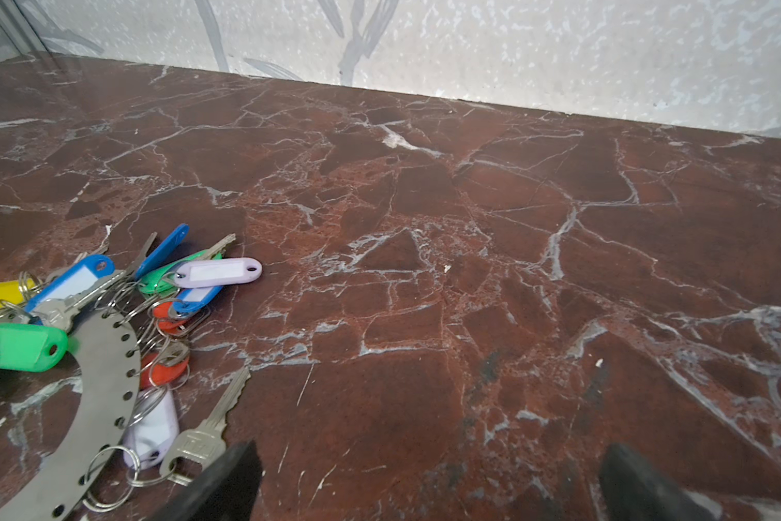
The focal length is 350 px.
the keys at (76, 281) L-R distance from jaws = Left by 21 centimeters
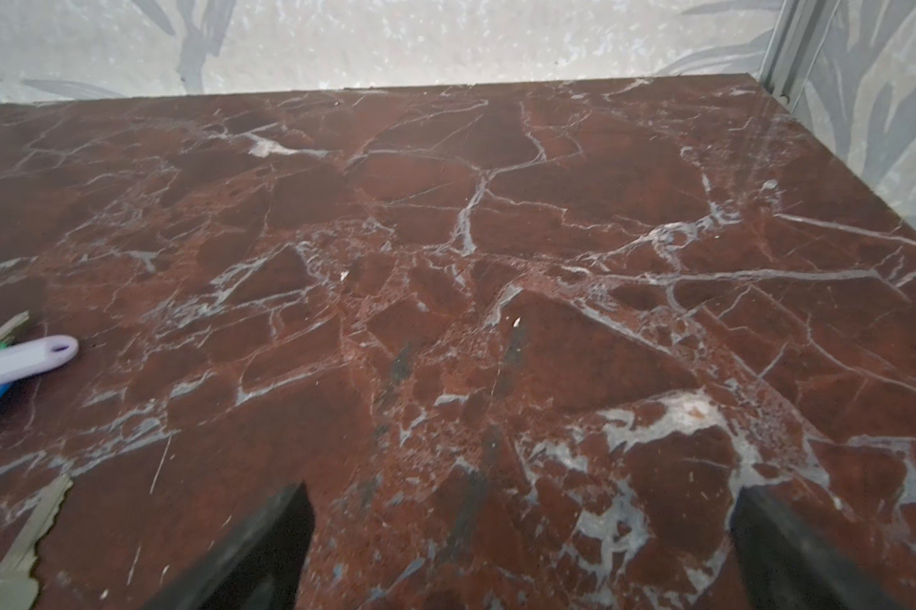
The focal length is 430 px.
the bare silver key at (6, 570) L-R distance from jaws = Left by 17 centimeters
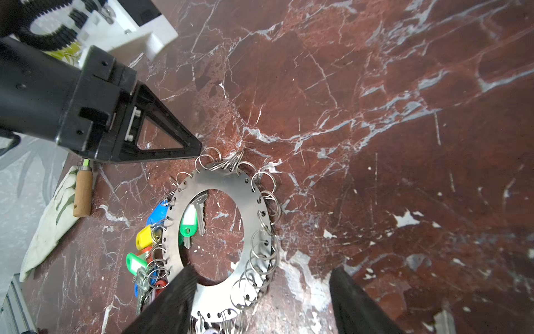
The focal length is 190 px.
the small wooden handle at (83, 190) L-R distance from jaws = Left by 32 centimeters
